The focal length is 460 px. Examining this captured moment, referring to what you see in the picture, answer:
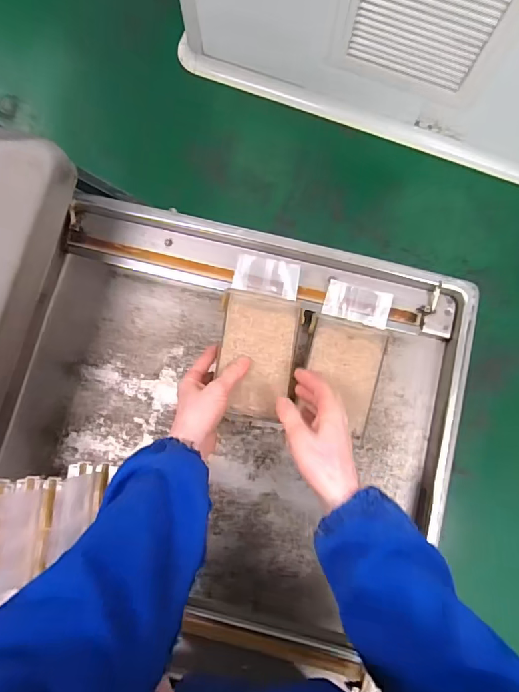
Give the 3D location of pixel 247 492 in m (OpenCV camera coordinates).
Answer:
(-0.017, 0.202, 0.640)

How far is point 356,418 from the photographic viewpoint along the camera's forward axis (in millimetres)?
605

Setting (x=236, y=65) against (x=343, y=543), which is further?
(x=236, y=65)

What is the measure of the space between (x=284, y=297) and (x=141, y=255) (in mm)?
222

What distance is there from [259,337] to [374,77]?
120.9cm

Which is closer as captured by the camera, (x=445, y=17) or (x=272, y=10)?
(x=445, y=17)

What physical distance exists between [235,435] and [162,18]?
5.474ft

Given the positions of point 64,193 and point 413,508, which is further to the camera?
point 413,508

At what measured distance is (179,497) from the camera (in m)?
0.44

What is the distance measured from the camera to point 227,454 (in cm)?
64.2

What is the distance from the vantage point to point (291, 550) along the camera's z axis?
2.029 feet

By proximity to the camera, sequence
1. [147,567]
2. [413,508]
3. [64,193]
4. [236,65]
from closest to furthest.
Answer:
[147,567], [64,193], [413,508], [236,65]

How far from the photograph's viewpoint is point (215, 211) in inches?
66.02

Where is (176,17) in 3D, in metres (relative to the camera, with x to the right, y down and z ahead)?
(-0.294, -1.163, 1.640)

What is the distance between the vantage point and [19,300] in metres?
0.53

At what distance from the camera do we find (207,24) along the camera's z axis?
1.47 metres

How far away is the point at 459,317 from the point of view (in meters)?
0.65

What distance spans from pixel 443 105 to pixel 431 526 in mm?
1385

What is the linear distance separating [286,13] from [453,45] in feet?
1.52

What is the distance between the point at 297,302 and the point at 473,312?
0.24 meters

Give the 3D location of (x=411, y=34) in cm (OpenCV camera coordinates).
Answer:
(41.1, -84.4, 125.8)

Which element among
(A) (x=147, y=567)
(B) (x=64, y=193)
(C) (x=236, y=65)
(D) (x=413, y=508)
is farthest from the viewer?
(C) (x=236, y=65)

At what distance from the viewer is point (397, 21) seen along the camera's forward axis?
123.3cm
